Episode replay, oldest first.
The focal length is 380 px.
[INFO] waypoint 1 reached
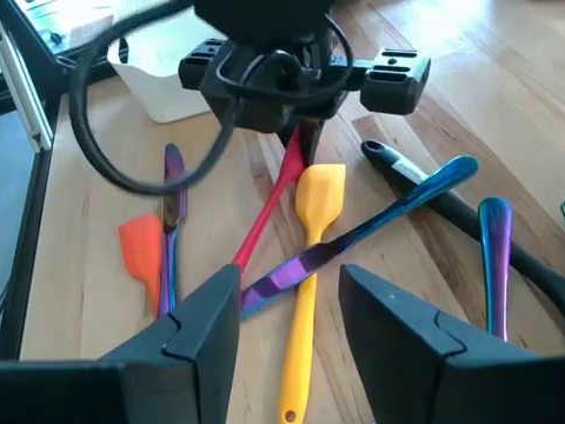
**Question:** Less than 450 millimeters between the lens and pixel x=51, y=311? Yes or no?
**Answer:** Yes.

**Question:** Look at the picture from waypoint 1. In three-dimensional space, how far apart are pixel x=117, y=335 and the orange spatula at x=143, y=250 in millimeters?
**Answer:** Roughly 70 millimeters.

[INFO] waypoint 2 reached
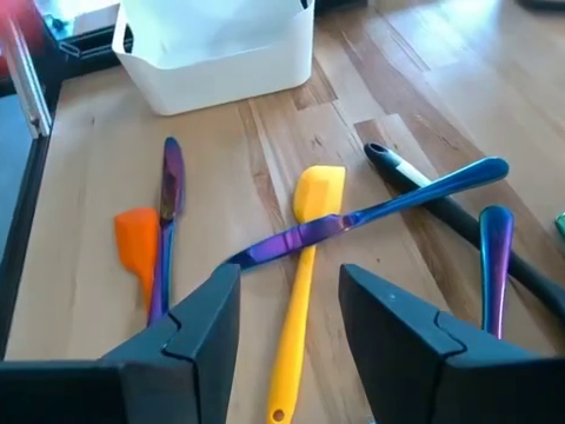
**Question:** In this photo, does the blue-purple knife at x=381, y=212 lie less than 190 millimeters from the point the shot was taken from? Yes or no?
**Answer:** No.

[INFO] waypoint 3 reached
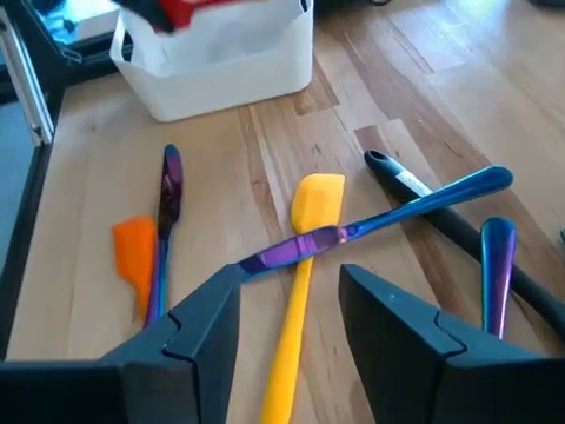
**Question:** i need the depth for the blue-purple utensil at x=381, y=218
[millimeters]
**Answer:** Roughly 279 millimeters.

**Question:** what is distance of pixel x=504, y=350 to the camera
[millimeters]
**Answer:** Roughly 62 millimeters.

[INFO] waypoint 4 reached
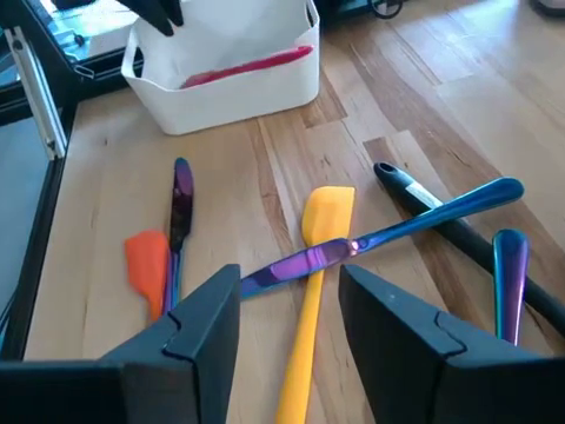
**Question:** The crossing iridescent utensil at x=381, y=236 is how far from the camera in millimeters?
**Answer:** Roughly 278 millimeters.

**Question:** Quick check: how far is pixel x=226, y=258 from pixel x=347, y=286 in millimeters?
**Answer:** Roughly 220 millimeters.

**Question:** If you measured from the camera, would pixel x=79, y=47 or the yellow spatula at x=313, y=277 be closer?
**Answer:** The yellow spatula at x=313, y=277.

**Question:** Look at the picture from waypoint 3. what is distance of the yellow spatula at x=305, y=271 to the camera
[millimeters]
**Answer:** Roughly 274 millimeters.

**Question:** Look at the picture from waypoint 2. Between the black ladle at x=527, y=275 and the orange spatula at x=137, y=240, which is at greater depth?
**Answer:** The orange spatula.

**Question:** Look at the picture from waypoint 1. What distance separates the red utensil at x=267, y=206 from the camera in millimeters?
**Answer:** Roughly 316 millimeters.

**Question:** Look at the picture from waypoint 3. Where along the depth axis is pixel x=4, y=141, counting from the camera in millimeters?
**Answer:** Roughly 1836 millimeters.

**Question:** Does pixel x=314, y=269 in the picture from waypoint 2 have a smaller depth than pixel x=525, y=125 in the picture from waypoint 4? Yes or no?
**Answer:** Yes.

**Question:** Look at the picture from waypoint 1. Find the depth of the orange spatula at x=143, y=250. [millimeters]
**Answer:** Roughly 310 millimeters.

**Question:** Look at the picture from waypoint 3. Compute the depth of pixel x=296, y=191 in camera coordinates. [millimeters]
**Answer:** Roughly 326 millimeters.

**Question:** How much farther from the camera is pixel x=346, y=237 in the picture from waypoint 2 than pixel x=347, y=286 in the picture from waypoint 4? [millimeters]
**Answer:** 195 millimeters.

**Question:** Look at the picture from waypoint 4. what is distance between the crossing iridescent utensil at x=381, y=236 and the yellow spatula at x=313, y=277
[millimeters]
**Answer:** Roughly 57 millimeters.

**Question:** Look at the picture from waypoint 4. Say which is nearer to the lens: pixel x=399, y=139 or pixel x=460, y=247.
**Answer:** Pixel x=460, y=247.

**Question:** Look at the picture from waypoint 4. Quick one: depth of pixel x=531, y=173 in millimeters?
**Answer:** Roughly 309 millimeters.

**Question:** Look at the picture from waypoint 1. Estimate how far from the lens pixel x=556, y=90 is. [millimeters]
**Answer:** Roughly 343 millimeters.

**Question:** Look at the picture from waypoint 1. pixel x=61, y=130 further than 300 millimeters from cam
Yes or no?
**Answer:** Yes.

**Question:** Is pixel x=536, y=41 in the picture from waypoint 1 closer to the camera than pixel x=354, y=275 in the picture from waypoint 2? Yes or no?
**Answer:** No.

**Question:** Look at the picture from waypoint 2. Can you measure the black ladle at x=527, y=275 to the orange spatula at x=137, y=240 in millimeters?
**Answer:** Roughly 283 millimeters.

